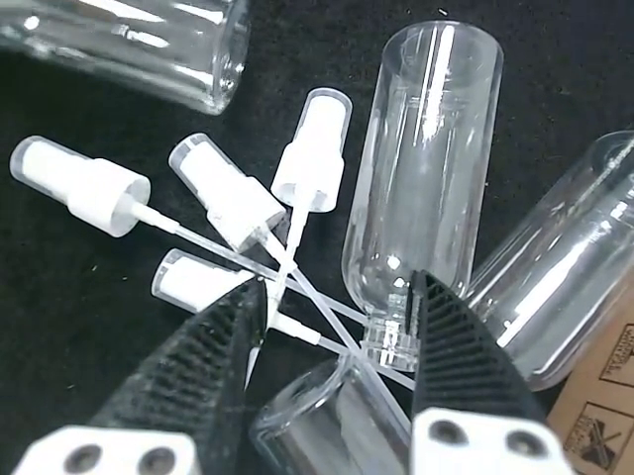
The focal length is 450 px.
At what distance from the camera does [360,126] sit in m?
0.194

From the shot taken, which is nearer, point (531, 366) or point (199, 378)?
point (199, 378)

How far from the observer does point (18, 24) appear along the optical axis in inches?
6.92

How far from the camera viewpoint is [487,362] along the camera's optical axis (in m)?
0.096

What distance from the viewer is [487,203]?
0.624ft

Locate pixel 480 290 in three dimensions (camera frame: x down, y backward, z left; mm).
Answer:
(22, -172, -65)

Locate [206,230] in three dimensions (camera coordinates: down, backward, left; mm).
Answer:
(-1, -183, 43)

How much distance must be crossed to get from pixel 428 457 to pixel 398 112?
120 mm

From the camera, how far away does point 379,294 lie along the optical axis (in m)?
0.152

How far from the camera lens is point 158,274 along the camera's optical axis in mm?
165

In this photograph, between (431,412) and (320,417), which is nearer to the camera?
(431,412)

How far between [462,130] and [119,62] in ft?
0.439

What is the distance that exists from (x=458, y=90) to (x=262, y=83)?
0.084m

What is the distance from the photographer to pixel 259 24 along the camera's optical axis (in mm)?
201

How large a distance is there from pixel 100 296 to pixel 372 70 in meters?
0.146

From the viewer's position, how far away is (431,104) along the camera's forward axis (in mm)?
157

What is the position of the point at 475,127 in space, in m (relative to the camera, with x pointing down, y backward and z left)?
(-0.037, -0.156, -0.056)

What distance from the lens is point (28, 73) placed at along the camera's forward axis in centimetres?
18.9

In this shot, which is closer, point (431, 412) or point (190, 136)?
point (431, 412)

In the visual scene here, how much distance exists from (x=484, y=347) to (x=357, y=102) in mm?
127

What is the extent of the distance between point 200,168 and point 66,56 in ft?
0.237
